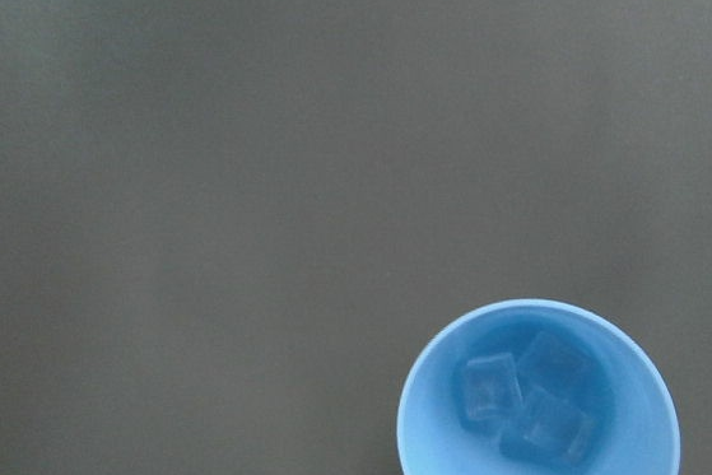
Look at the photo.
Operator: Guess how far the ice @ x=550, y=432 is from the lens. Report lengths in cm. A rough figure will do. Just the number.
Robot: 23
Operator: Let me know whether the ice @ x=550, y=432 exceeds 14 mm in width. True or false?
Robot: true
